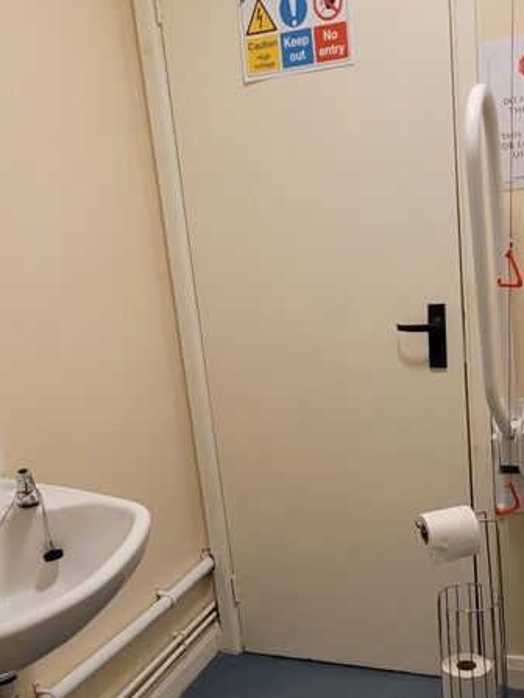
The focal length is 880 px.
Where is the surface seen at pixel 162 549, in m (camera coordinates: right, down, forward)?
(-0.26, 0.53, 2.30)

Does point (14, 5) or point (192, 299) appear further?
point (192, 299)

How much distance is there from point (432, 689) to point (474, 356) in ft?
2.93

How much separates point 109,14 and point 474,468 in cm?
139

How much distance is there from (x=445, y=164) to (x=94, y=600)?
1.27m

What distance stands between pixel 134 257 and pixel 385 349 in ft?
2.18

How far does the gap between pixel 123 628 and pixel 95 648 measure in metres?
0.11

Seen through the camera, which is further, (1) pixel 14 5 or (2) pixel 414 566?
(2) pixel 414 566

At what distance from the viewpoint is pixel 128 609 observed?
215 cm

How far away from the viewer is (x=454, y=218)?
2.06 meters

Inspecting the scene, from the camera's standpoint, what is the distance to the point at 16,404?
1813 millimetres

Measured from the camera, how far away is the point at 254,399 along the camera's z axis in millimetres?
2353

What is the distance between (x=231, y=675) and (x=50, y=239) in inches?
51.5

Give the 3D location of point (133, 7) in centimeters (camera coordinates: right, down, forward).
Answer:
(-31, -83, 226)

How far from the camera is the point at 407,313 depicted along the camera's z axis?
7.02ft

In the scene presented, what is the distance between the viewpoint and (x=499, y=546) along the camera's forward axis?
7.10 feet

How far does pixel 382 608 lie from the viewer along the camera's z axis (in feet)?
7.61

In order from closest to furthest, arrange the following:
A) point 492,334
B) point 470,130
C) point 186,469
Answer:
point 470,130
point 492,334
point 186,469

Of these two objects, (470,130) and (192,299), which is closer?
(470,130)

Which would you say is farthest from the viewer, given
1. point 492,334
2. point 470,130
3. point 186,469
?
point 186,469

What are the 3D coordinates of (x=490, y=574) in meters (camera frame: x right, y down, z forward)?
(0.57, 0.56, 2.17)

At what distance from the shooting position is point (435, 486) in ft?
7.19

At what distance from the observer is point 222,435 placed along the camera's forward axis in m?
2.42
